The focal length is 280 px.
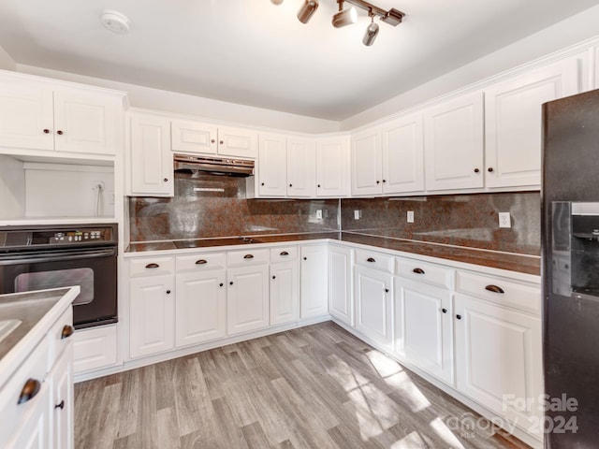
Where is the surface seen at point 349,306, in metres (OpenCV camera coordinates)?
(0.49, 0.81, 2.73)

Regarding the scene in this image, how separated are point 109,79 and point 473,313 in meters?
3.49

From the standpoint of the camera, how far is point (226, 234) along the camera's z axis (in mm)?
3121

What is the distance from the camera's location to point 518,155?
1.70 m

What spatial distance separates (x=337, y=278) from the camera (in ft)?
9.53

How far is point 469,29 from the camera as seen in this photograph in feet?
6.21

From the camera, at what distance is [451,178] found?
6.85ft

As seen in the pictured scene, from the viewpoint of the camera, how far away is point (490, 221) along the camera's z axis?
2121 millimetres

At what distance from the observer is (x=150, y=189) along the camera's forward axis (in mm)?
2418

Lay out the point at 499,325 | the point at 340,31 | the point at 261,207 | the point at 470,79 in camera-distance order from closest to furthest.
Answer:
the point at 499,325
the point at 340,31
the point at 470,79
the point at 261,207

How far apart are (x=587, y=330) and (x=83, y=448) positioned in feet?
7.77

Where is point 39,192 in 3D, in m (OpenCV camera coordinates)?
(-2.16, -0.27, 2.30)

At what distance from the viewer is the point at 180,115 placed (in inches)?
99.0

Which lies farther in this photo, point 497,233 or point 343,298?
point 343,298

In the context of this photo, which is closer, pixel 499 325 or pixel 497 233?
pixel 499 325

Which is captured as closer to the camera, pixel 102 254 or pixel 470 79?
pixel 102 254

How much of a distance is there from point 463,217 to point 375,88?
1.53 meters

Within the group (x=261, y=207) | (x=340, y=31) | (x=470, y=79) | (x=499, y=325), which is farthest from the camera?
(x=261, y=207)

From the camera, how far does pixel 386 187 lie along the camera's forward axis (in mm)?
2676

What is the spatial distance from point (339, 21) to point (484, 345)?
6.66 feet

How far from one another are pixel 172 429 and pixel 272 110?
3171 millimetres

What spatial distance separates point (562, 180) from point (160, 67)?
2.78 metres

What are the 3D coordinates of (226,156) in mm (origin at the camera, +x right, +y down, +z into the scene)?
(-717, -671, 2740)
